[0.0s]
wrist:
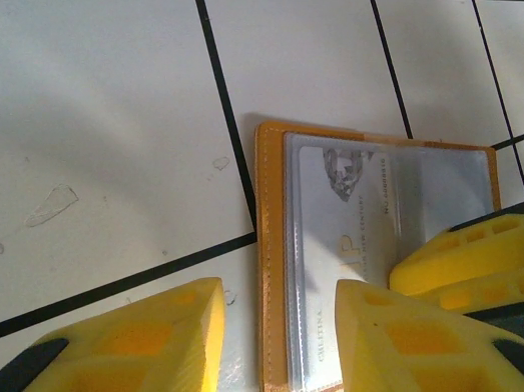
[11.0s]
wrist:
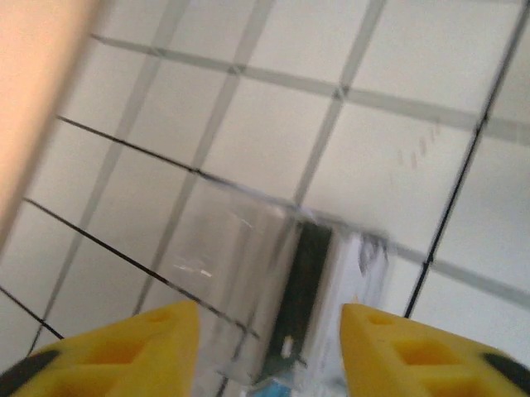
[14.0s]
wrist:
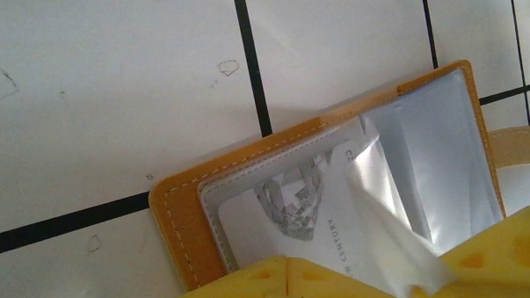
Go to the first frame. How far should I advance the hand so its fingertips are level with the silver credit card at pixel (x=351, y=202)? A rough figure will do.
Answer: 72 mm
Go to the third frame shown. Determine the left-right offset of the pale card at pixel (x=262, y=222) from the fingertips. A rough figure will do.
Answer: left: 6 mm
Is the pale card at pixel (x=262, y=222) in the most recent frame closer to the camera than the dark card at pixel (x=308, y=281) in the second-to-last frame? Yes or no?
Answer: yes
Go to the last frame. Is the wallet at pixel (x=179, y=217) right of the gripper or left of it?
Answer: left
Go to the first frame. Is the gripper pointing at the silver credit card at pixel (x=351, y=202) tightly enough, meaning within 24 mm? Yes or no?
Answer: no
